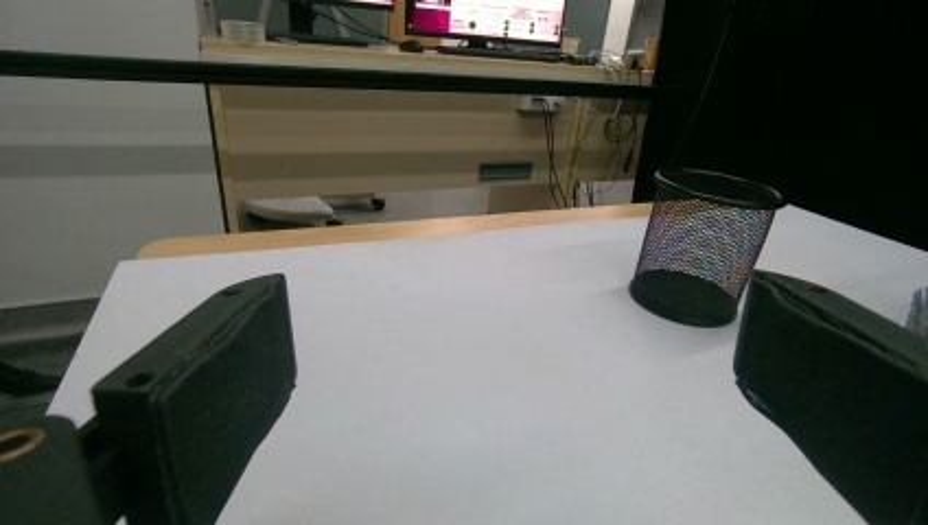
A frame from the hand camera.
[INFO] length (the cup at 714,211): 12.3 centimetres.
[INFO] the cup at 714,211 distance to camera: 31.8 centimetres.
